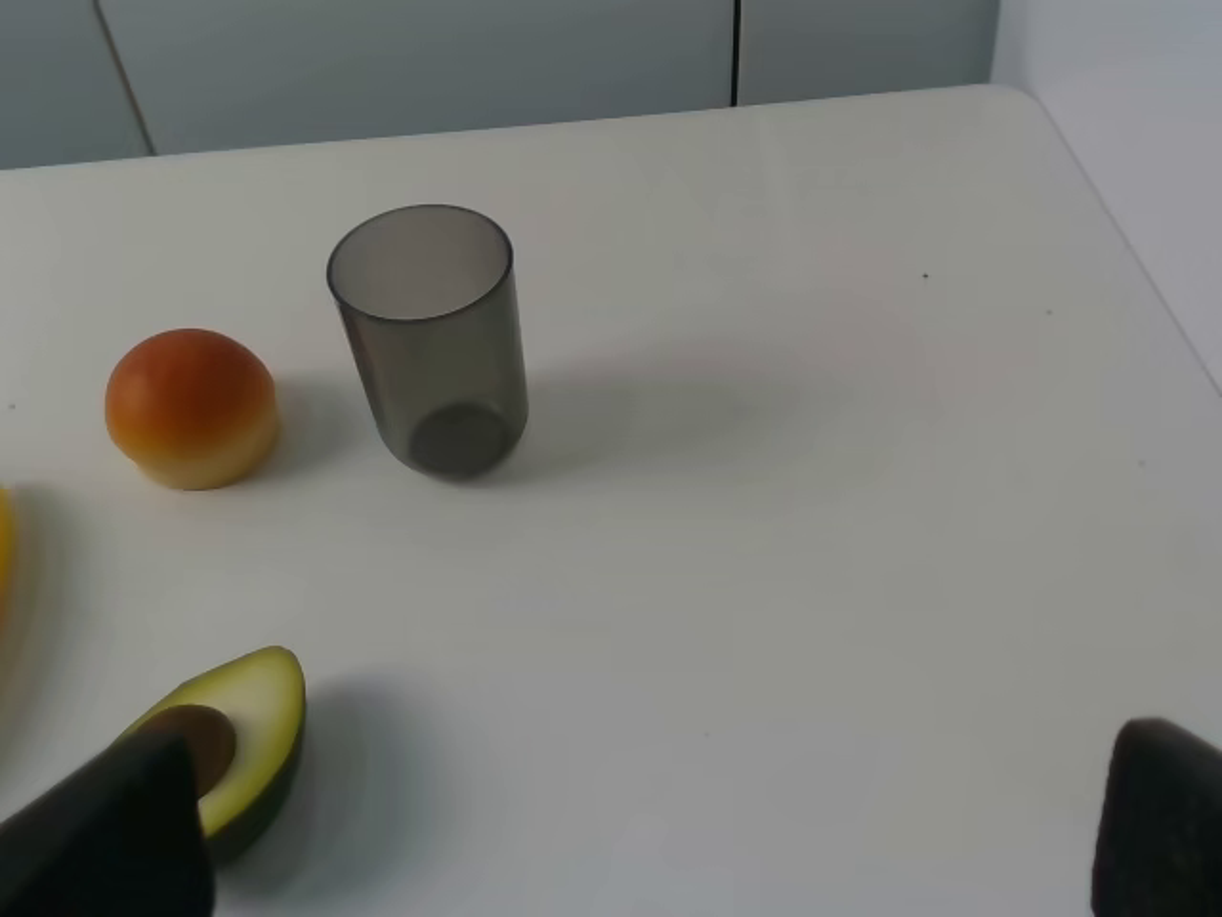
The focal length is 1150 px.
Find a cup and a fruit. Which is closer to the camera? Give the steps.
Cup: at (428, 341), depth ~ 40.6 cm
Fruit: at (193, 407), depth ~ 45.5 cm
Comparison: 40.6 < 45.5
Closer: cup
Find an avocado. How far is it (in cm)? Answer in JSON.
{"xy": [241, 736], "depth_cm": 37.1}
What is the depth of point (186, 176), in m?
0.632
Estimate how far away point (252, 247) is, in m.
0.589
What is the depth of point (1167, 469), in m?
0.473
